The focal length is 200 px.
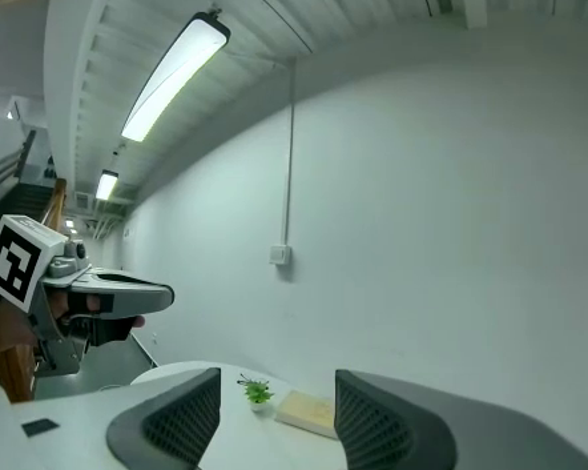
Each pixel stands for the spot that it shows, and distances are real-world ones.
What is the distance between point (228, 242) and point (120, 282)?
997 millimetres

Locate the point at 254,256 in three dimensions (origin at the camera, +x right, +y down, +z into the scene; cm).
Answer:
(-19.5, 10.4, 98.2)

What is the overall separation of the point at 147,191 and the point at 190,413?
320.5 centimetres

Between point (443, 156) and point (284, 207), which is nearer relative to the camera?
point (443, 156)

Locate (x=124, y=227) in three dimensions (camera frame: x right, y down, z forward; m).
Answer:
(-3.264, -0.270, 3.151)

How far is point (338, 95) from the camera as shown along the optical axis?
87.8 cm

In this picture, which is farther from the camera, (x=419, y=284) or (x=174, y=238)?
(x=174, y=238)

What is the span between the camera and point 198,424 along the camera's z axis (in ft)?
0.212

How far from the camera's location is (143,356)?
187.8 centimetres

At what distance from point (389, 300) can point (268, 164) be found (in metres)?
0.855

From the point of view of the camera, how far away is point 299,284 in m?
0.808

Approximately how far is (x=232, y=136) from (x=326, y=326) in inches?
52.02

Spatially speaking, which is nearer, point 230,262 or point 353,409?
point 353,409

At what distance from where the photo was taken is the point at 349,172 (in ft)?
2.567

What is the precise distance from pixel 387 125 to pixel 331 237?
0.486 meters

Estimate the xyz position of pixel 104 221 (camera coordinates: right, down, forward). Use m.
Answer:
(-4.434, -0.493, 3.611)

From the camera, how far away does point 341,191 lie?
78.8 cm

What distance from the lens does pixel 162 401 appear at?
5.2 cm

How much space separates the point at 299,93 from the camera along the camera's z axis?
1023 mm

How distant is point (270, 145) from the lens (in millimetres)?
1070

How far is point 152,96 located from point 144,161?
1.680 metres

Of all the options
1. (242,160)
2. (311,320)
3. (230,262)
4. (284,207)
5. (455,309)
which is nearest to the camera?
(455,309)

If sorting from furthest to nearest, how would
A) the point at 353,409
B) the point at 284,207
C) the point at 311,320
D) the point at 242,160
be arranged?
the point at 242,160
the point at 284,207
the point at 311,320
the point at 353,409
